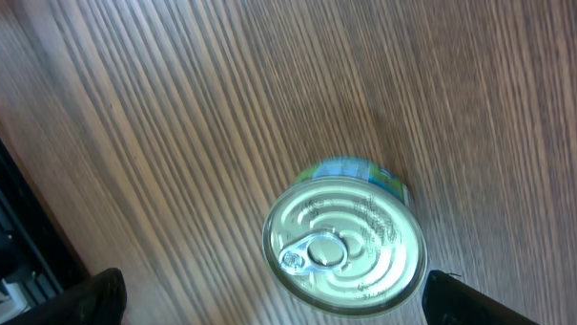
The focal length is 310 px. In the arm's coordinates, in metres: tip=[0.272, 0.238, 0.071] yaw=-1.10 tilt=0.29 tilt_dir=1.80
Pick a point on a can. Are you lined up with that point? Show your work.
Can: at (344, 244)
Spot straight below the gripper: (305, 211)
Offset right in the image ≈ 0.018 m
Offset up in the image ≈ -0.013 m
Image right, in the arm's axes = (cos(yaw), sin(yaw)) = (cos(-1.10), sin(-1.10)) = (0.454, -0.891)
Image up, in the arm's axes = (-sin(yaw), cos(yaw)) = (0.891, 0.454)
Move = offset right · image right + offset up · image up = 0.018 · (0.454, -0.891) + (-0.013) · (0.891, 0.454) = (-0.003, -0.022) m
Target = tip + move = (0.272, 0.238) + (-0.003, -0.022) = (0.269, 0.216) m
Length of the move = √((-0.003)² + (-0.022)²) = 0.022 m
Lined up (within 0.02 m)? 0.022 ≥ 0.02, so no
